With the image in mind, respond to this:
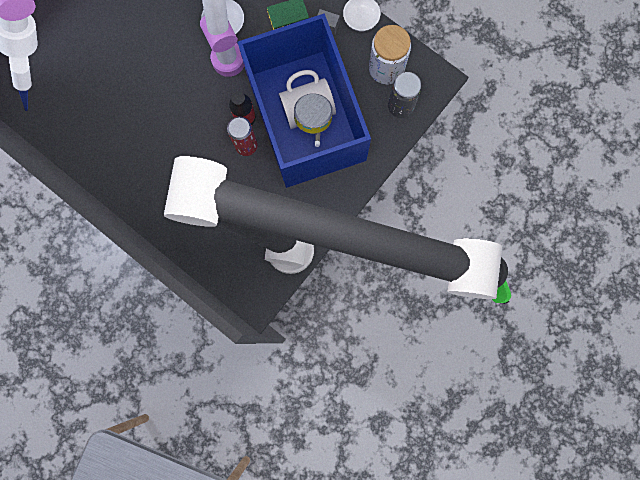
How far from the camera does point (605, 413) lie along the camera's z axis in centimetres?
227.8

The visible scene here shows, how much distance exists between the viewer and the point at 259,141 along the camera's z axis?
5.147 ft

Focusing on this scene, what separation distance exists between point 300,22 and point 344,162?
319 mm

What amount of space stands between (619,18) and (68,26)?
1.986 meters

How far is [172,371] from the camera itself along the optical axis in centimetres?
231.7

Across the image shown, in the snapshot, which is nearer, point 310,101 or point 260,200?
point 260,200

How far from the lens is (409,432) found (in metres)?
2.276

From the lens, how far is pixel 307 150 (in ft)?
5.121

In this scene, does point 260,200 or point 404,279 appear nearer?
point 260,200

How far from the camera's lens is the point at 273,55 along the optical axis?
1.529 m

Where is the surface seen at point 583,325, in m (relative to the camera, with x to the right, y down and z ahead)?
(0.928, 0.301, 2.326)

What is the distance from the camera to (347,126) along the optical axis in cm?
156.9

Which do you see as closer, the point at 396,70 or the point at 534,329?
the point at 396,70

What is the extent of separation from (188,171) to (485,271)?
1.649ft

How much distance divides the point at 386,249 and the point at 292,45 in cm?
66.8

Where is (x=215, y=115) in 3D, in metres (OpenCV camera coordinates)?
(-0.250, -0.298, 1.580)

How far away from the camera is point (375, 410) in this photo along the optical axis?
228.9cm

